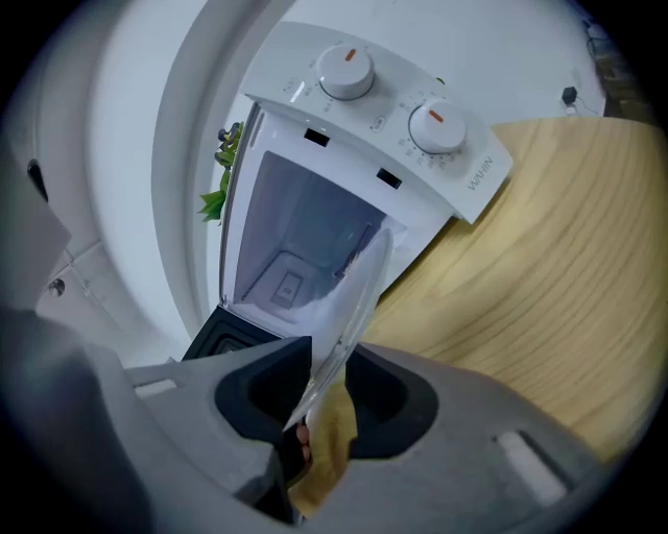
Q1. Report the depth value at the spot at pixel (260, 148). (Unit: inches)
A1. 5.3

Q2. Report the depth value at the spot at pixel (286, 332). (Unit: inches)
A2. 11.9

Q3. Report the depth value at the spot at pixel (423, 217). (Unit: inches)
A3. 6.0

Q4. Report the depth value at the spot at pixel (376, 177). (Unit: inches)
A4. 5.5

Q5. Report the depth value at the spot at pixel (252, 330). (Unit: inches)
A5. 11.0

